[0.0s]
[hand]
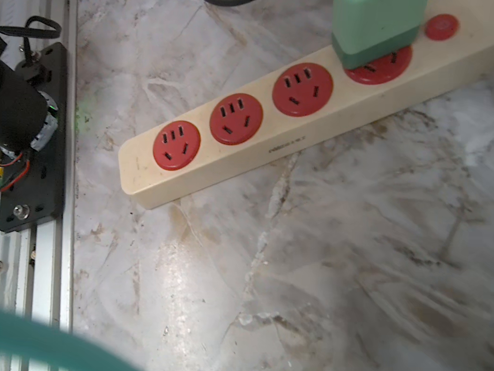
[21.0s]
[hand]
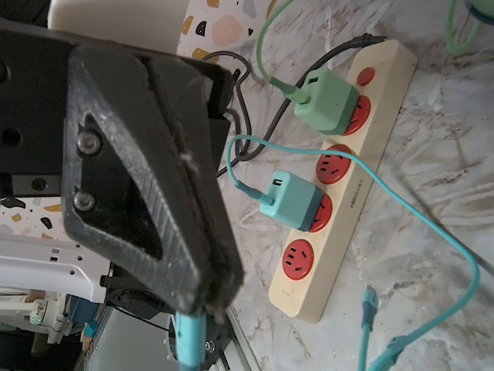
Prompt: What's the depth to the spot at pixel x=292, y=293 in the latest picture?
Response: about 30 centimetres

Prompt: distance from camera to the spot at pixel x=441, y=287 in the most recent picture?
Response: about 24 centimetres

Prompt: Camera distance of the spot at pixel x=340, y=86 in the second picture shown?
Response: about 31 centimetres

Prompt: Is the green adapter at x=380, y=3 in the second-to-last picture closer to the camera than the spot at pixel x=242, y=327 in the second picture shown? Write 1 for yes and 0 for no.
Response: 1

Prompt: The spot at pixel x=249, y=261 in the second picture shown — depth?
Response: about 41 centimetres

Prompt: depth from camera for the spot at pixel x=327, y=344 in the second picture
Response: about 29 centimetres

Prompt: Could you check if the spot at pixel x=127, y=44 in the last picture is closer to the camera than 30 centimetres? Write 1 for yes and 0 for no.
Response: 1

